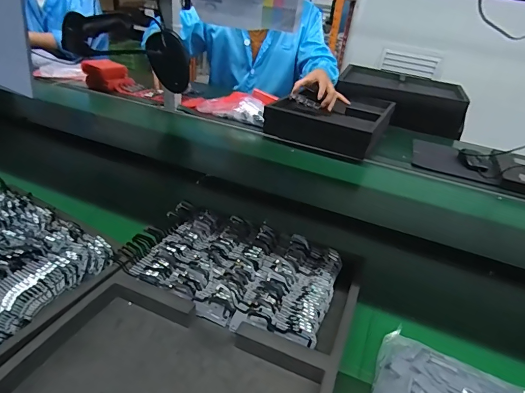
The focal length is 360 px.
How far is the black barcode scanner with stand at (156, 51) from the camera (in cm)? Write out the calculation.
Opposite edges: (62, 20), (189, 68)
Real size: about 36.1 cm
Apparent size = sqrt((189 - 62)^2 + (68 - 20)^2) = 136 px
Depth = focal length * real size / apparent size = 360 * 36.1 / 136 = 95.6 cm
